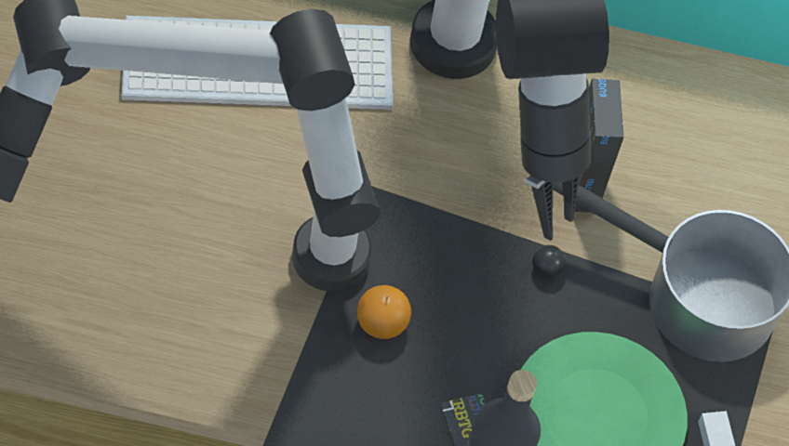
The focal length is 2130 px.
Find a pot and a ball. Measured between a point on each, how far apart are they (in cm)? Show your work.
Pot: at (710, 279), depth ≈ 275.2 cm
Ball: at (549, 261), depth ≈ 269.9 cm
Offset in the image plane ≈ 21.3 cm
Depth offset = 275.2 − 269.9 = 5.3 cm
Straight-line distance = √(offset in the image plane² + depth offset²) = √(21.3² + 5.3²) = 21.9 cm
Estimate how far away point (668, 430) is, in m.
2.625
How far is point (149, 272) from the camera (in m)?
2.679
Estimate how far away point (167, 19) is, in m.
2.864
